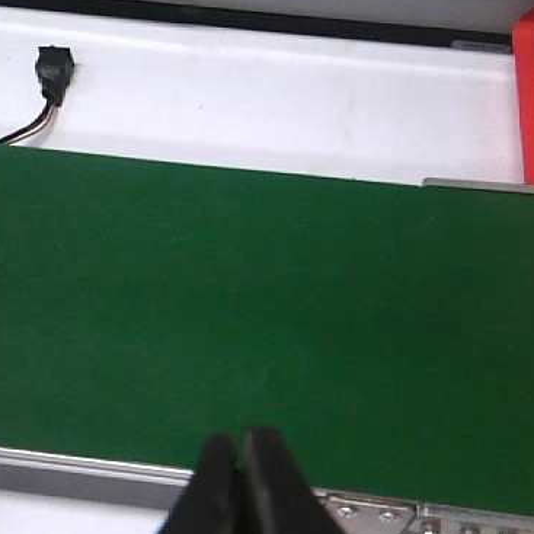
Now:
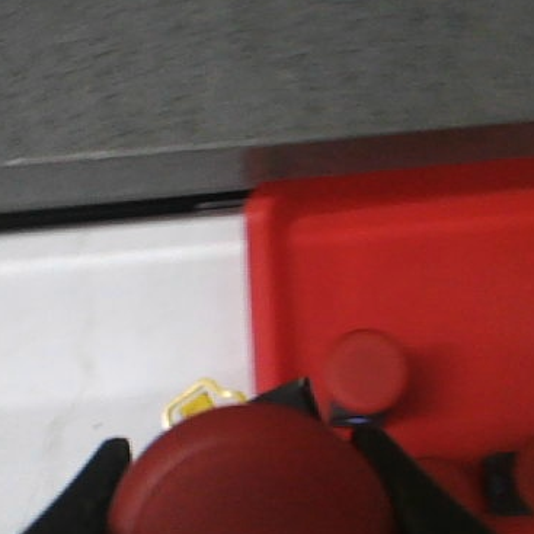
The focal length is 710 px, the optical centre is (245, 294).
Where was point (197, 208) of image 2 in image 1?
[451, 45]
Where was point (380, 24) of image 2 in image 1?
out of view
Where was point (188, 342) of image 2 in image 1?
[438, 134]
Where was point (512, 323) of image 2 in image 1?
out of view
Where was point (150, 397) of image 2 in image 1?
[399, 167]
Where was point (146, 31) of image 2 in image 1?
out of view
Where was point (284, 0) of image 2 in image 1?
out of view
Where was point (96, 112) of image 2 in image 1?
out of view
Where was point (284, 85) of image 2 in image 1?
out of view
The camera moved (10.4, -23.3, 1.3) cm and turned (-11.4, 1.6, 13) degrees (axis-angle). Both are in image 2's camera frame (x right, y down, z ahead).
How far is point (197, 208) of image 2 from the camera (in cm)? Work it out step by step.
Same point in image 1: (451, 45)
Lens distortion: small
Without the rotation = (451, 45) rotated by (11.4, -1.6, -13) degrees = (366, -168)
Disparity in y = -168 - 208 = -376 px
Pixels from centre = -168 - 294 = -462 px
Depth = (focal length * move down - pixels from centre * move ahead) / disparity = (710 * (-23.3) - (-462) * 1.3) / (-376) = (-16543 - (-600.6)) / (-376) = -15942.4 / (-376) = 42.4 cm
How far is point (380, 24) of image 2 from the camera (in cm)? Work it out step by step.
Same point in image 1: out of view, so can't triangulate
Depth ~ 33.8 cm
